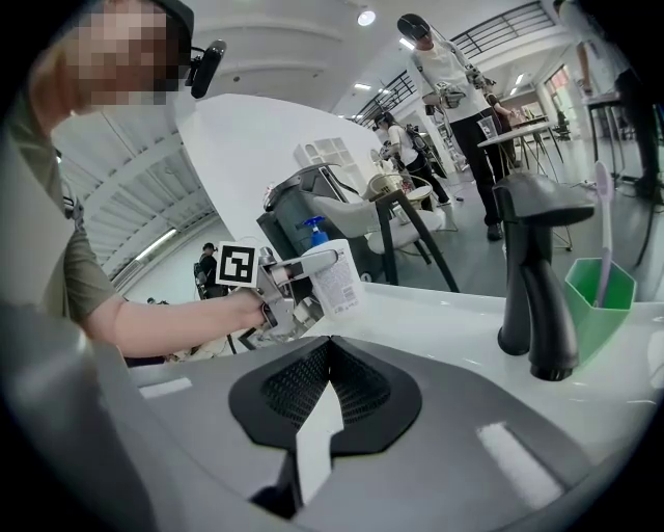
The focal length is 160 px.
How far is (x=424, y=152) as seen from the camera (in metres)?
1.566

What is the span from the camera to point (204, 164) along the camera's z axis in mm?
1075

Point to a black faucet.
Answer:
(534, 270)

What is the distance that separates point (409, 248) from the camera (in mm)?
1452

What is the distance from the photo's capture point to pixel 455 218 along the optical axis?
1414 mm

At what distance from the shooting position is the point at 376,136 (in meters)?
3.426

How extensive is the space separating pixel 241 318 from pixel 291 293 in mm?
101

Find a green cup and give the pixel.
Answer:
[599,299]

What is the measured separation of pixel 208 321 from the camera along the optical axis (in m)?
0.207

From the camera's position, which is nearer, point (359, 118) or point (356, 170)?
point (356, 170)

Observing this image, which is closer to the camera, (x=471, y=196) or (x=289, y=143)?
(x=471, y=196)

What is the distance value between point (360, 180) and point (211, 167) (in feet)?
7.796

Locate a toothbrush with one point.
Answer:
(605, 201)

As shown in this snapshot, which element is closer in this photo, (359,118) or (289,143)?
(289,143)

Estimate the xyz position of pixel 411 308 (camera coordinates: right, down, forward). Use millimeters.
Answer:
(140, 86, 257)

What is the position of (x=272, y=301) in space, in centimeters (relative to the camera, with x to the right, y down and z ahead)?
(-9.3, 6.4, 22.7)

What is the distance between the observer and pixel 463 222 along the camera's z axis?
1.269 m

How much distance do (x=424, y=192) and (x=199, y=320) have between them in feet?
4.769

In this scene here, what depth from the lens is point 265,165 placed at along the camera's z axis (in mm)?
1978

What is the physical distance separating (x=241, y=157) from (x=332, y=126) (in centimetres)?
204.1
